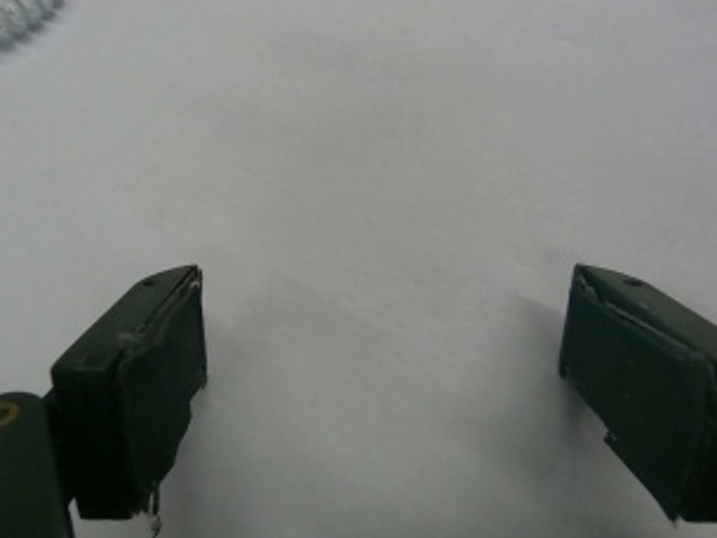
how far away is the surface at (285, 95) from the camera in this shot
A rough figure will do. Tell me briefly.
It's roughly 134 mm from the lens.
Is the surface at (682, 508) further back in the scene than the surface at (208, 398)? Answer yes or no.
no
The surface at (271, 97): more than 200 mm from the lens or not? Answer yes or no.
no
Next, the distance between the surface at (222, 172) and the surface at (398, 43). A rough figure will do. Tell me briefly.
About 60 mm.
